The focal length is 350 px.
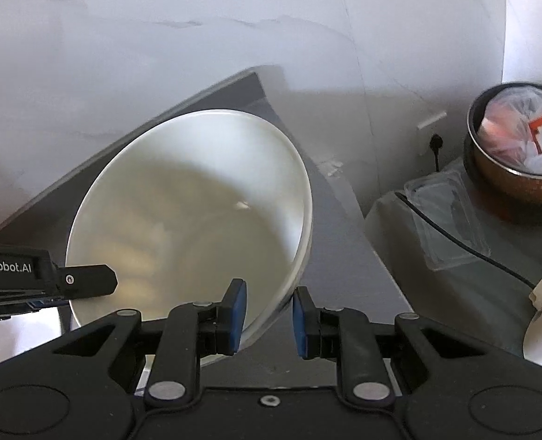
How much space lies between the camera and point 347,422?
0.163 feet

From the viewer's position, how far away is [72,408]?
0.046 meters

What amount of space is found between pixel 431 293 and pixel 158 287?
464mm

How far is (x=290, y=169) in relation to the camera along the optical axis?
16.0cm

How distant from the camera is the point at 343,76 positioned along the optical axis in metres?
0.517

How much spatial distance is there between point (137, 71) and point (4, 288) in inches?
14.91

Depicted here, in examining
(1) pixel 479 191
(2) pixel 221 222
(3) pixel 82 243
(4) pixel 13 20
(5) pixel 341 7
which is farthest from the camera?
(1) pixel 479 191

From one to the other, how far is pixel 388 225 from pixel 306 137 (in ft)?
0.714

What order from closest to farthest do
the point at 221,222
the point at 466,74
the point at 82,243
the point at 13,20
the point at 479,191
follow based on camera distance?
the point at 82,243 < the point at 221,222 < the point at 13,20 < the point at 479,191 < the point at 466,74

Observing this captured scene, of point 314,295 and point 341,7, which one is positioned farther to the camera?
point 341,7

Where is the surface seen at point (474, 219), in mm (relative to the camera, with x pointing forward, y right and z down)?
(517, 348, 2)

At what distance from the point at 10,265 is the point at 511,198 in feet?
1.975

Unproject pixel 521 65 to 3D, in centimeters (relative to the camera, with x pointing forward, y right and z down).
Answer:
(55.0, 54.9, -33.3)

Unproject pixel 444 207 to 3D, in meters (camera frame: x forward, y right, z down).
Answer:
(0.552, 0.304, -0.019)

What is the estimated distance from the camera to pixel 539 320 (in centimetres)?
34.2

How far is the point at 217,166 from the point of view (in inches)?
7.93

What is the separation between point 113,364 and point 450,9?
680mm

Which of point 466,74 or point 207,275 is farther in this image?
point 466,74

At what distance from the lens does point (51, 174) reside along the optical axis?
0.452 meters

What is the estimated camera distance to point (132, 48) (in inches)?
14.82

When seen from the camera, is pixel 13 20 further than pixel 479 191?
No

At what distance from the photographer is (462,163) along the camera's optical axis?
595mm

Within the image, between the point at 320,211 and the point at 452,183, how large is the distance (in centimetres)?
37.4
